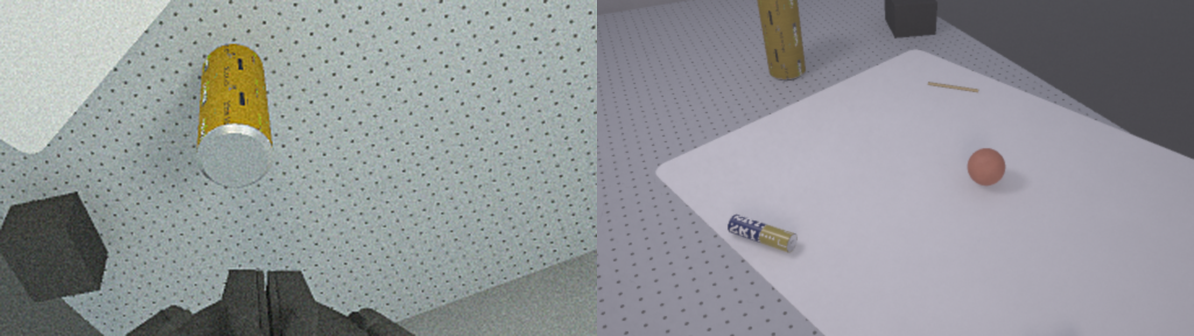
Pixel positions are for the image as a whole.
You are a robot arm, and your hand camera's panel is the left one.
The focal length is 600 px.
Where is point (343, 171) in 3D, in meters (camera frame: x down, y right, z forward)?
(0.003, 0.042, 0.592)

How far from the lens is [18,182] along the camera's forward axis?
0.561 m

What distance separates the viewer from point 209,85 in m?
0.452

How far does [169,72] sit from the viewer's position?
510 millimetres

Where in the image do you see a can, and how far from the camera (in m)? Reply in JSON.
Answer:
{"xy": [234, 117], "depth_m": 0.403}

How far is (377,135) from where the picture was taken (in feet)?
1.874

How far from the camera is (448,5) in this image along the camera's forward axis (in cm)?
50.4

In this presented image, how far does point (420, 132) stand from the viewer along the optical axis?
574 mm

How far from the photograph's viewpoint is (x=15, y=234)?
1.758 feet

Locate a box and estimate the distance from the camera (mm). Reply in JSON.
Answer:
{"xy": [52, 247], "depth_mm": 540}

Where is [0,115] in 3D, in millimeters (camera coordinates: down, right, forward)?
(-47, -266, 515)

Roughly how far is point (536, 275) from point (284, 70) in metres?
0.384

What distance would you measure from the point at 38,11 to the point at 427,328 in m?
0.531

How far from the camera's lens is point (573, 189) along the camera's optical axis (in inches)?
24.94
